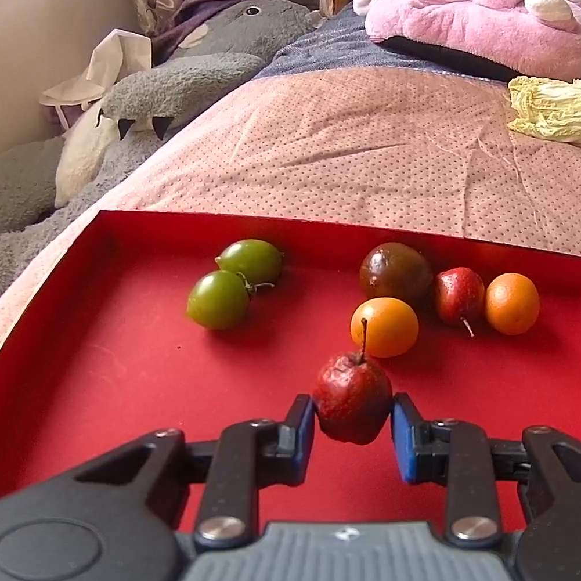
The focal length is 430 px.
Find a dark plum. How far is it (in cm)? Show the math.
Position in the image: (395, 271)
Opposite edges: (360, 266), (433, 280)
Size in the image = sqrt((433 - 360)**2 + (280 - 266)**2) = 74 px
Physical size ~ 4.0 cm
Depth = focal length * physical size / size in the image = 430 * 4.0 / 74 = 23.2 cm
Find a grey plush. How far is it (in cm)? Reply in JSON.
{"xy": [157, 99], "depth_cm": 66.8}
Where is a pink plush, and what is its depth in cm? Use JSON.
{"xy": [488, 24], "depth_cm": 44.9}
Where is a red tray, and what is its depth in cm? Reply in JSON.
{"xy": [111, 383], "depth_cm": 19.9}
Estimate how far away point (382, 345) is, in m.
0.209
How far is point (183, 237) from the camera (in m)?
0.259
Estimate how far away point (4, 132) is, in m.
0.799
